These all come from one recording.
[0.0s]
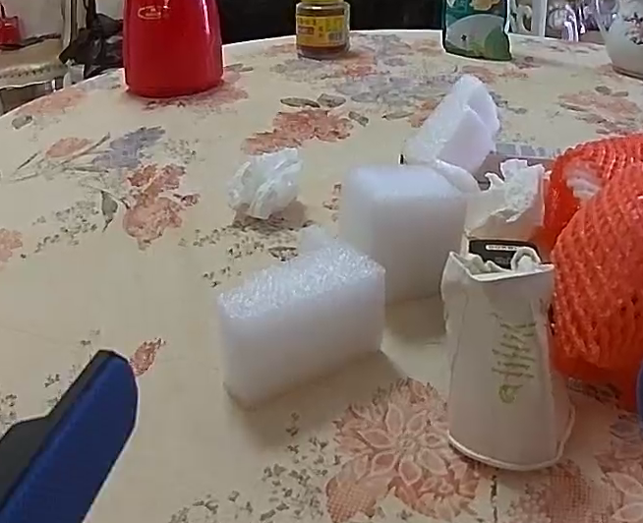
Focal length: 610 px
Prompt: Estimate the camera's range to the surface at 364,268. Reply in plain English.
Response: Roughly 0.295 meters.

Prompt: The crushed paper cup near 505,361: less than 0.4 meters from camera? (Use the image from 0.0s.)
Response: yes

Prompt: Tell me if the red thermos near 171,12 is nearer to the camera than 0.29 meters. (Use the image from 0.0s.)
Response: no

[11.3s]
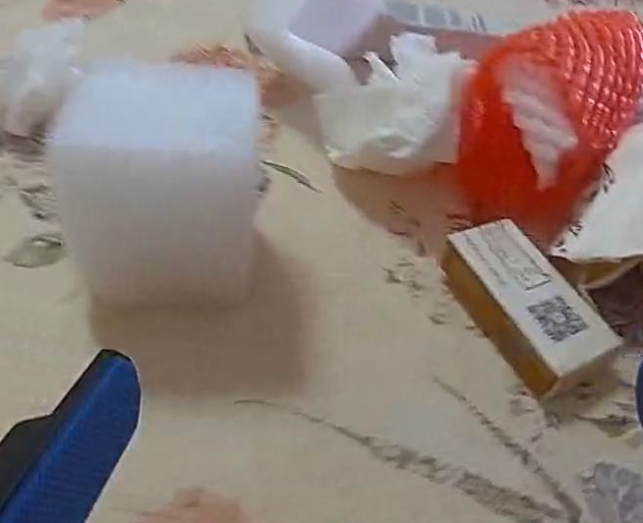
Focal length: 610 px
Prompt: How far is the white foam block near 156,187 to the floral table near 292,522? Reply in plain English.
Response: It comes to 0.099 meters.

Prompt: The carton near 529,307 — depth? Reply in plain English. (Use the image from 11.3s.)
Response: Approximately 0.189 meters.

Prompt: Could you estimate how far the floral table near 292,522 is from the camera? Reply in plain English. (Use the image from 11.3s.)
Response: Depth: 0.154 meters.

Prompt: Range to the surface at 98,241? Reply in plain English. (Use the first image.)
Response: It's roughly 0.427 meters from the lens.

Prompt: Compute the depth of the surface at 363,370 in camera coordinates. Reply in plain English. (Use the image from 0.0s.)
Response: The camera is 0.306 meters from the surface at 363,370.

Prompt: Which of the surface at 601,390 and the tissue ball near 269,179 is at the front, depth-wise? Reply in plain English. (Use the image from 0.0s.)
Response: The nearer one is the surface at 601,390.

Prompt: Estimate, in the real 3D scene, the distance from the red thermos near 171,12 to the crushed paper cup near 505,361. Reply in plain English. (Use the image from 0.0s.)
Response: Around 0.651 meters.

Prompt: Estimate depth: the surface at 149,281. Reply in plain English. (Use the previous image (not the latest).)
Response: Looks like 0.381 meters.

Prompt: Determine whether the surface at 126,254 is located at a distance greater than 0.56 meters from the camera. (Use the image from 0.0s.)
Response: no

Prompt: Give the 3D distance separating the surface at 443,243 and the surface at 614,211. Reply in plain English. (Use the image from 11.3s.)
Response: They're about 0.068 meters apart.

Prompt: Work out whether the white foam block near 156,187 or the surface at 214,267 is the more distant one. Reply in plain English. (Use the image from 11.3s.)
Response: The more distant is the surface at 214,267.

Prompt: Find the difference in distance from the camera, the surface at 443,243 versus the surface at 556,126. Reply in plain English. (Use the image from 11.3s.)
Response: The gap is 0.034 meters.

